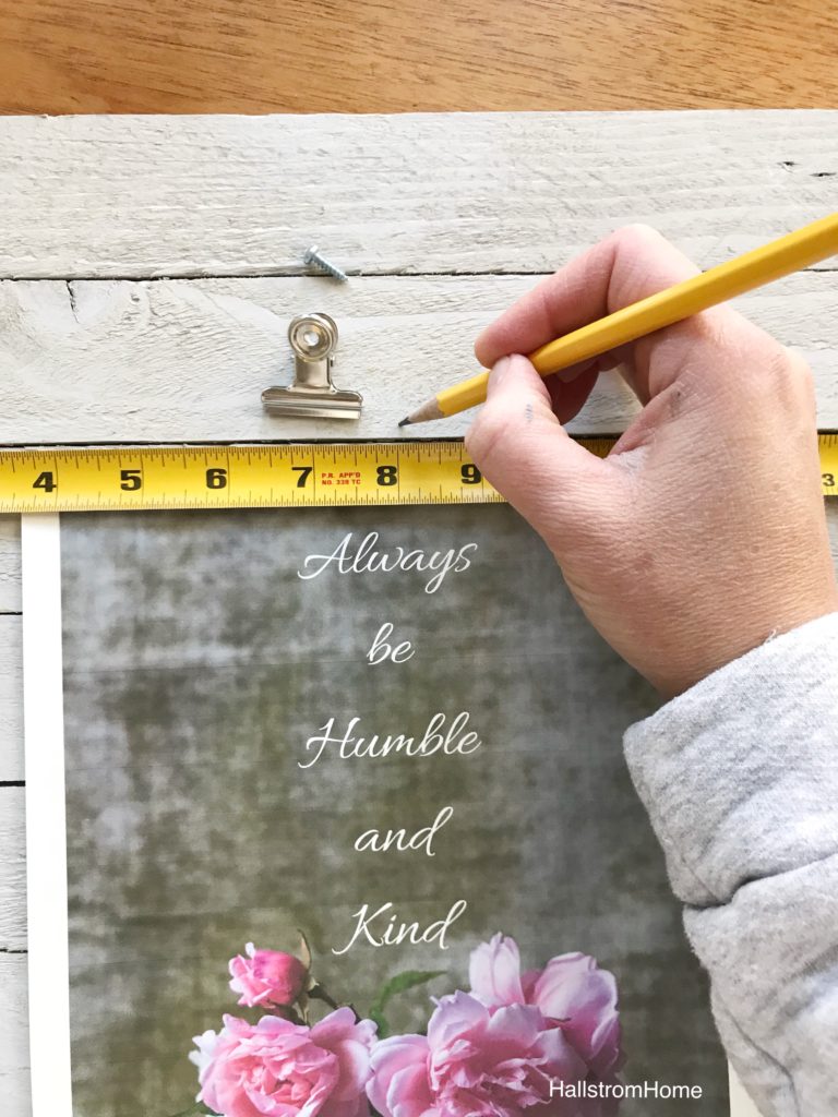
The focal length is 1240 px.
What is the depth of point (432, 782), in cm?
37.0
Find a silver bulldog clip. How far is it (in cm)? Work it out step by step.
Pixel: (313, 375)
Opposite edges: (312, 314), (313, 418)
Size in pixels = √((313 - 312)² + (418 - 314)²) = 104 px
Physical size ≈ 3.1 cm
Distance from the camera = focal length × physical size / size in pixels = 1240 × 3.1 / 104 = 37.0 cm
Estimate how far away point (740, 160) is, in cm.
37.4
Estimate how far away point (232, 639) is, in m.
0.37
